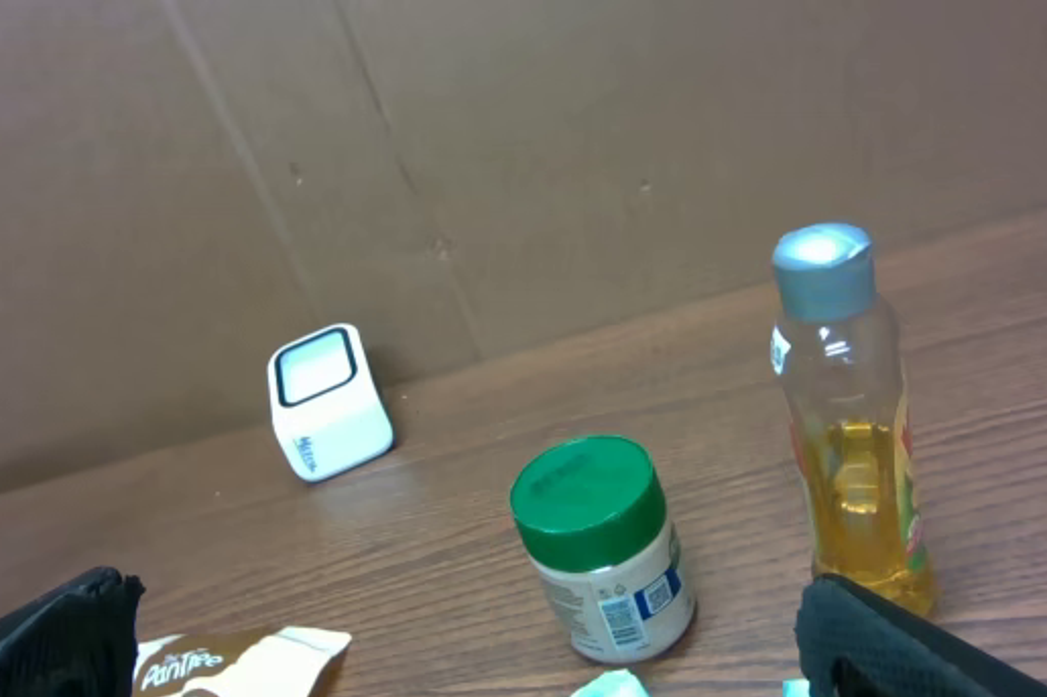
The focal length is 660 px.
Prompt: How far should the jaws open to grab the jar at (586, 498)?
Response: 0.060 meters

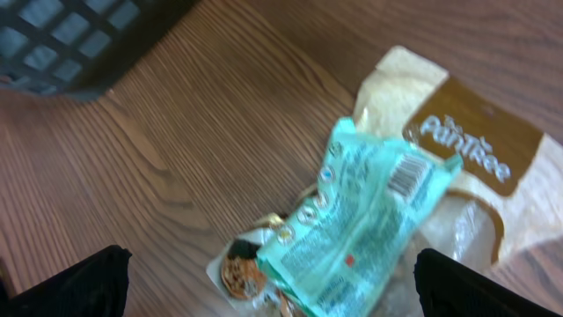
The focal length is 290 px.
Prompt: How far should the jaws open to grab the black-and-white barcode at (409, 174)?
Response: 0.015 meters

